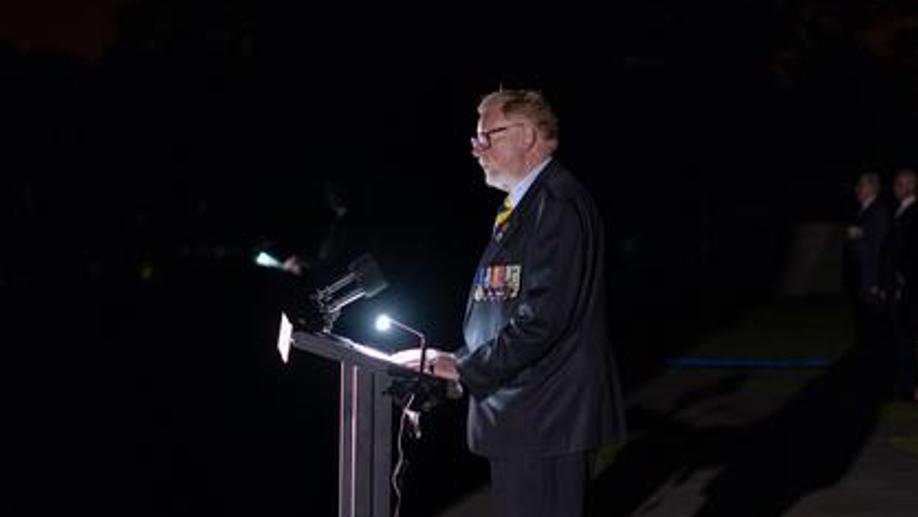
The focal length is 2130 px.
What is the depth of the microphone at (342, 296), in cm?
574.6
